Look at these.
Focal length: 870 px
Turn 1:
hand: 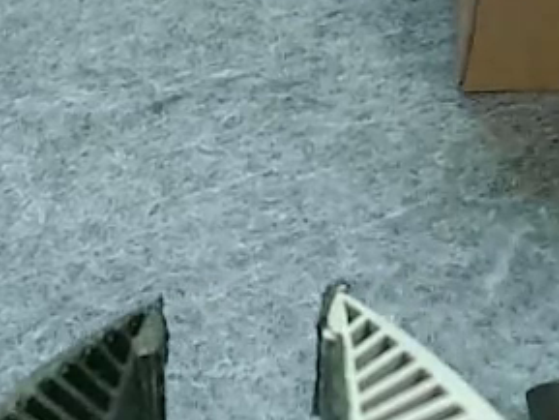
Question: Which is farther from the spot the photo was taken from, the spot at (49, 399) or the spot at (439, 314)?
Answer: It's the spot at (439, 314).

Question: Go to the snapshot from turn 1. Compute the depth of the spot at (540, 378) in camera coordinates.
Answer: The depth is 18.1 cm.

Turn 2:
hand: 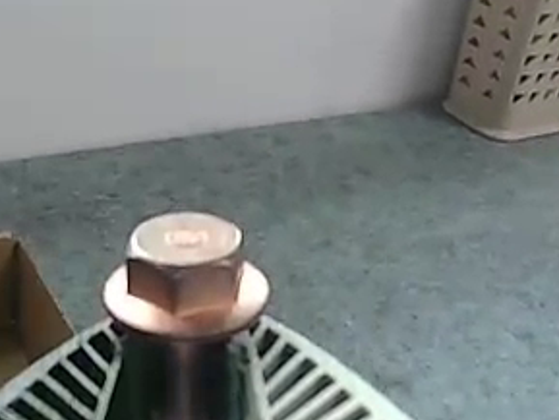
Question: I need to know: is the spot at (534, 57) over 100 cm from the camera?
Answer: No

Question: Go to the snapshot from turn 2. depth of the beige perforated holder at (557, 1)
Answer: Its depth is about 60.5 cm.

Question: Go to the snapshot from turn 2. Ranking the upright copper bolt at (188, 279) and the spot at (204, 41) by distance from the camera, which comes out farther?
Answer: The spot at (204, 41), it's more distant.

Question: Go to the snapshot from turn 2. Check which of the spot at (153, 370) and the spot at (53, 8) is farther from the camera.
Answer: The spot at (53, 8), I'd say.

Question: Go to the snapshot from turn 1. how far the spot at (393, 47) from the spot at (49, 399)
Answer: It comes to 14.0 cm.

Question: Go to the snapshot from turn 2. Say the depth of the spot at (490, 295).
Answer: Depth: 49.0 cm.

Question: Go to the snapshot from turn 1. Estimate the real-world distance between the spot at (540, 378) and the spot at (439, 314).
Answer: 2.3 cm or so.

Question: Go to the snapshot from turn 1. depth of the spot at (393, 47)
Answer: Close to 21.7 cm.

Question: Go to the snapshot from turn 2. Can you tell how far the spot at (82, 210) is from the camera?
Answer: Maybe 49.1 cm.

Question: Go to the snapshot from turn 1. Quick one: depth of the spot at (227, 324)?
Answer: Approximately 19.3 cm.

